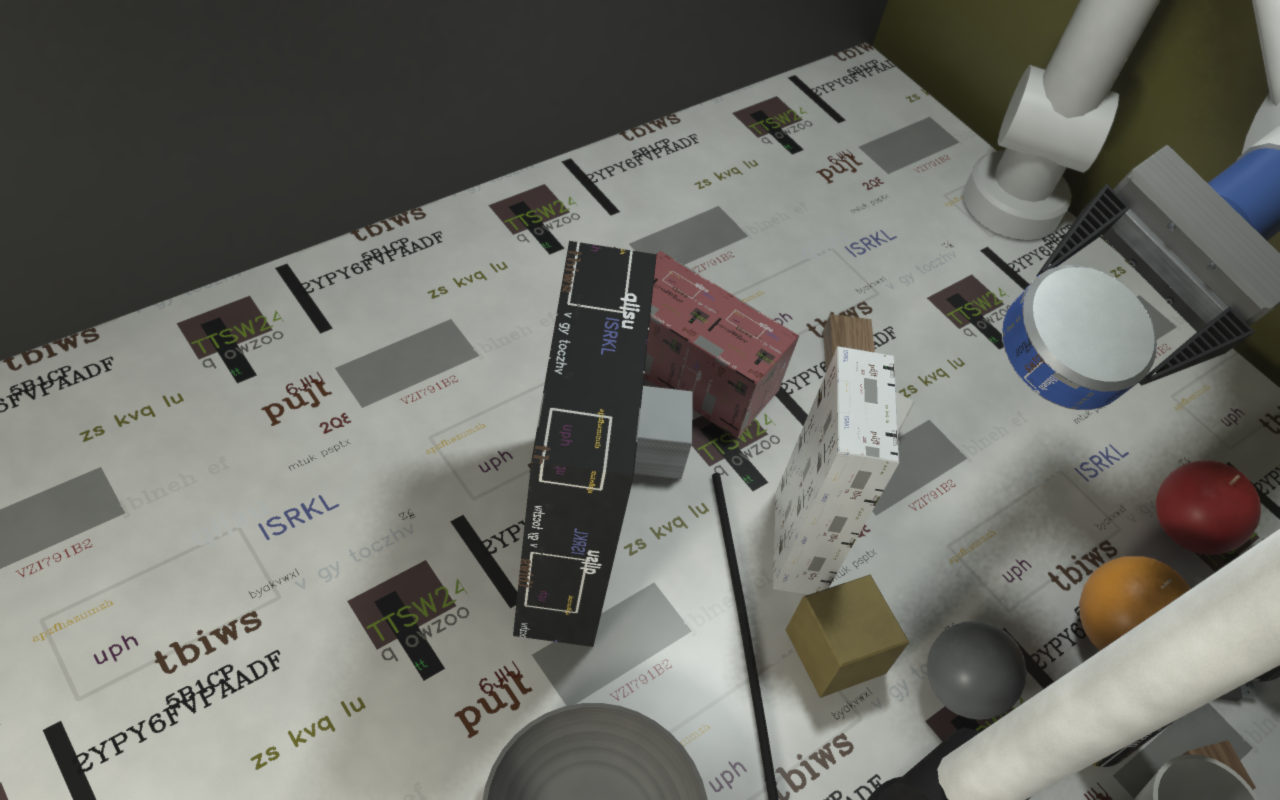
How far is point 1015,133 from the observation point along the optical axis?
1.046 m

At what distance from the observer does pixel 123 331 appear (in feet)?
2.996

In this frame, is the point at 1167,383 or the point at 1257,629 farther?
the point at 1167,383

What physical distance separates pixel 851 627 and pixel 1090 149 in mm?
530

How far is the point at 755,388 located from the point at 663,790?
305 millimetres

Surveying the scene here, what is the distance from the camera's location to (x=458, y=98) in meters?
0.973

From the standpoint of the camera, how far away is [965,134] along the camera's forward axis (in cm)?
121.5

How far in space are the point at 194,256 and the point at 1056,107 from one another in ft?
2.477

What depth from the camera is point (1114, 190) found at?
73.7cm

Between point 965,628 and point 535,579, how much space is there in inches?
11.78

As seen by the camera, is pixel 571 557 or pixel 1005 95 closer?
pixel 571 557

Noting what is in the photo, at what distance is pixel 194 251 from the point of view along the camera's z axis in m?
0.919

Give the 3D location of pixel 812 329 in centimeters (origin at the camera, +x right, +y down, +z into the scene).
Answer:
(15.3, -6.3, 101.5)

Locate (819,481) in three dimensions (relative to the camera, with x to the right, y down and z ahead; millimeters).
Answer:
(118, 53, 748)

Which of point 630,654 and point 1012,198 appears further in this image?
point 1012,198

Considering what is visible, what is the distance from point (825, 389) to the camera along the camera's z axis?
0.777m

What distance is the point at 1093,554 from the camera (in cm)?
90.9
